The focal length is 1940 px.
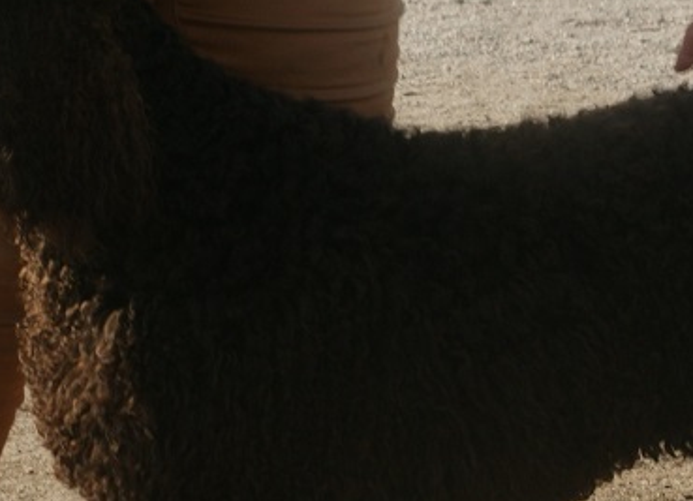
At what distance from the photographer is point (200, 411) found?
2987mm

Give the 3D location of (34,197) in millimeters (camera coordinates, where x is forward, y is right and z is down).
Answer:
(2864, -458, -77)

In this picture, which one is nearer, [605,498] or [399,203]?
[399,203]

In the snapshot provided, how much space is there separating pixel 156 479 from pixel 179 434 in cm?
8

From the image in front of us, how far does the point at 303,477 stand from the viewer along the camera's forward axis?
3.05 metres

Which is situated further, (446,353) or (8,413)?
(8,413)

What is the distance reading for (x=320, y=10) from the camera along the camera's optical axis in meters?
3.42

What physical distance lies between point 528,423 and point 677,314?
0.30 m

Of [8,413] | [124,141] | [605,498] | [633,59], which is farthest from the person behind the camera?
[633,59]

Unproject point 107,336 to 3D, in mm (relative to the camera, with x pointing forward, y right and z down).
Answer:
(2994, -367, 133)

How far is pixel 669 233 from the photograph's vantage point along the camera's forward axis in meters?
3.08

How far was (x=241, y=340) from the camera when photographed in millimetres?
2999

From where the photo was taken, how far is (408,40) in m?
8.77

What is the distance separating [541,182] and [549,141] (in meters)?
0.09

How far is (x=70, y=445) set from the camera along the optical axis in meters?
3.07

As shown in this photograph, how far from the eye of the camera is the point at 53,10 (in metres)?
2.81

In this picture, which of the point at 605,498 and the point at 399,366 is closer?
the point at 399,366

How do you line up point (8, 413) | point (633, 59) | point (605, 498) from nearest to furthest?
1. point (8, 413)
2. point (605, 498)
3. point (633, 59)

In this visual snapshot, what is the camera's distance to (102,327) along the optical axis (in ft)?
9.88

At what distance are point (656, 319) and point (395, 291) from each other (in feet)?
1.41

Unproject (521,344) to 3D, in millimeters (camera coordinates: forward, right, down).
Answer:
(3069, 277, 149)

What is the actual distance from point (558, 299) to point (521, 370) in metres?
0.13

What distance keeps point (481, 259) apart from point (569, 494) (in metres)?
0.46
